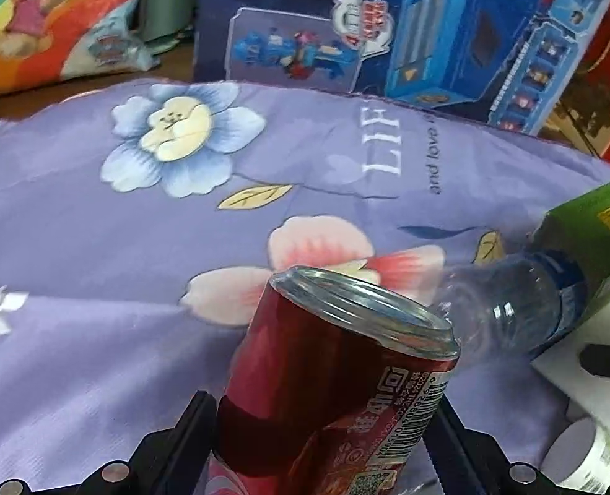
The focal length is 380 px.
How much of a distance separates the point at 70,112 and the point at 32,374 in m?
0.24

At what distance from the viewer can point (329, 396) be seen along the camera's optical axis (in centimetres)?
7.8

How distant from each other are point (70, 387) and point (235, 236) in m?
0.15

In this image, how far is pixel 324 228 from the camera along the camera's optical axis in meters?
0.28

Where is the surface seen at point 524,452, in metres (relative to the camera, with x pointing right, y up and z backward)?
(0.137, -0.122, -0.181)

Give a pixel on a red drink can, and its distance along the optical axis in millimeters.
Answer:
(327, 421), 78 millimeters

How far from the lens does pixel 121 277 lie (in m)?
0.22

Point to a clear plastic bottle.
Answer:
[506,297]

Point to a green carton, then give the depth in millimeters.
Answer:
(601, 236), 193 millimeters

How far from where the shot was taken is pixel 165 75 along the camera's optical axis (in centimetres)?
41.0

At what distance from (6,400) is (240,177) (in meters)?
0.23

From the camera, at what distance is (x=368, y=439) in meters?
0.08

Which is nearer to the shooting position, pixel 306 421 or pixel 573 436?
pixel 306 421

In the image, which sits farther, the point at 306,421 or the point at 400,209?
the point at 400,209

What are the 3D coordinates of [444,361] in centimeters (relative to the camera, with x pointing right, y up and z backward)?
(3.3, -2.6, -8.2)

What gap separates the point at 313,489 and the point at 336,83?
1.197 ft

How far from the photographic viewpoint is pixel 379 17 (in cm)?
30.9

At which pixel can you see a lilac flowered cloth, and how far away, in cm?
(79, 286), 20.4 cm

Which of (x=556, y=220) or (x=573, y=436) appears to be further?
(x=556, y=220)

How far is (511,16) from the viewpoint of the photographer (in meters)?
0.29

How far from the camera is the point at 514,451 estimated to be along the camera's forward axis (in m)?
0.18
